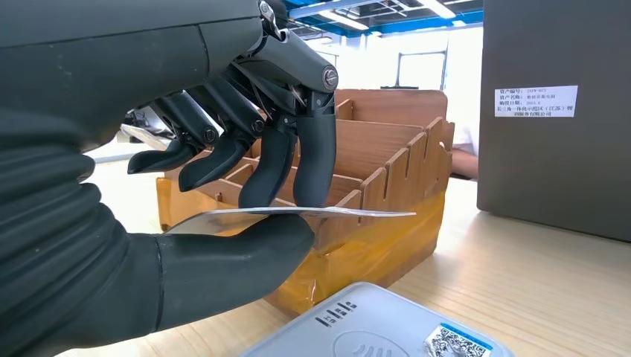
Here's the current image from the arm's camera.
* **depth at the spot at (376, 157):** 265 millimeters
